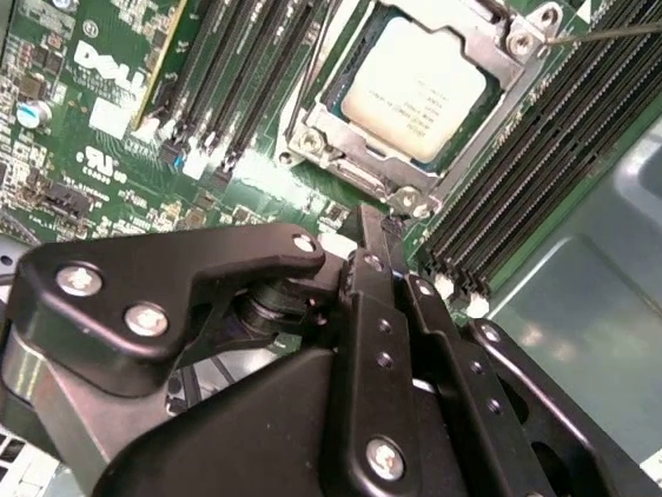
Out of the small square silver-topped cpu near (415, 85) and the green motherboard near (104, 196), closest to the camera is the small square silver-topped cpu.
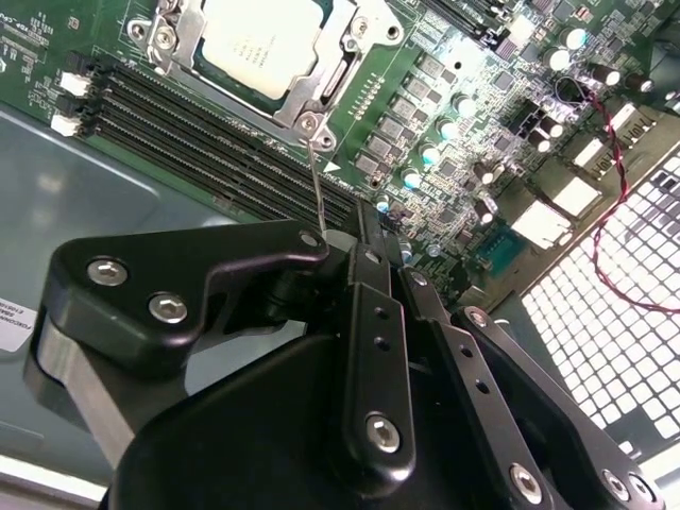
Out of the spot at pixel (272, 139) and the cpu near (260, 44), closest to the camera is the cpu near (260, 44).
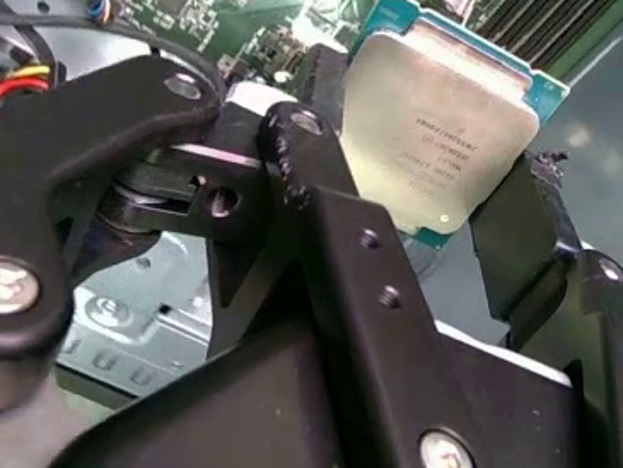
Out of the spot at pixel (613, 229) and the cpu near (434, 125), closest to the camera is the cpu near (434, 125).
